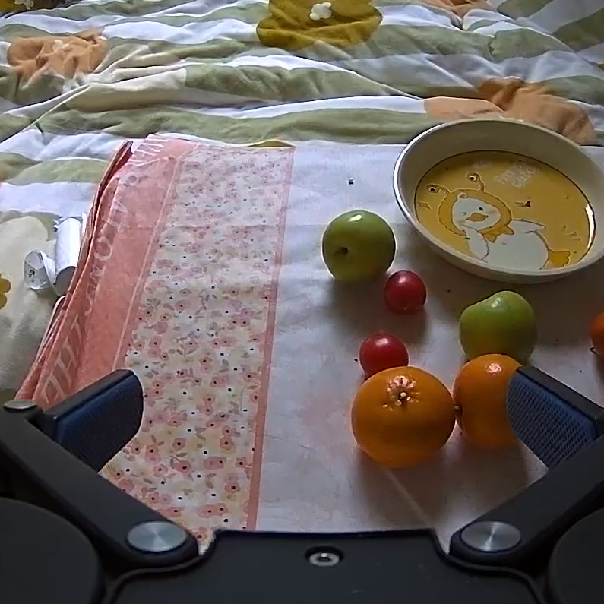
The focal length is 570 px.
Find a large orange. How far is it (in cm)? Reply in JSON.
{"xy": [402, 415], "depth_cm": 30.4}
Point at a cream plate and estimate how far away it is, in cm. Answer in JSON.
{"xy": [512, 203], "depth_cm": 47.8}
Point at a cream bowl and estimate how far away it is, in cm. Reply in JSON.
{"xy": [444, 141], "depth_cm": 51.6}
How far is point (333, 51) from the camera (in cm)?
101.3
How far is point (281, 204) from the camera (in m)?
0.499
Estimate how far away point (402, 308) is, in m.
0.398
